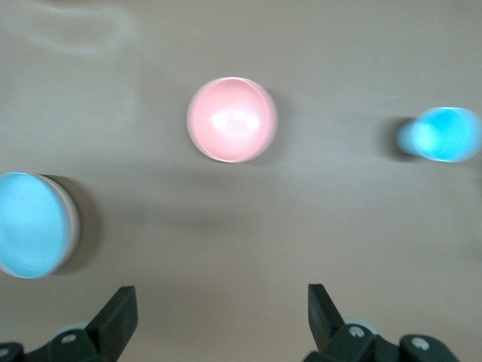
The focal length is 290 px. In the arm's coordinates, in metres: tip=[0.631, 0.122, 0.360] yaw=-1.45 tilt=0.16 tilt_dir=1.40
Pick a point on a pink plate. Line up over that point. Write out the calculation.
Pink plate: pixel (231, 113)
Going straight down, the gripper lands at: (265, 200)
Offset right in the picture ≈ -0.058 m
Offset up in the picture ≈ 0.154 m
Picture right, in the arm's axes = (cos(yaw), sin(yaw)) = (cos(-1.45), sin(-1.45)) = (0.121, -0.993)
Picture up, in the arm's axes = (-sin(yaw), cos(yaw)) = (0.993, 0.121)
Move = offset right * picture right + offset up * picture up = -0.058 * (0.121, -0.993) + 0.154 * (0.993, 0.121) = (0.146, 0.076) m
Target = tip + move = (0.631, 0.122) + (0.146, 0.076) = (0.777, 0.198) m
Length of the move = sqrt(0.146^2 + 0.076^2) = 0.165 m
Already lined up (within 0.02 m)? 0.165 >= 0.02, so no
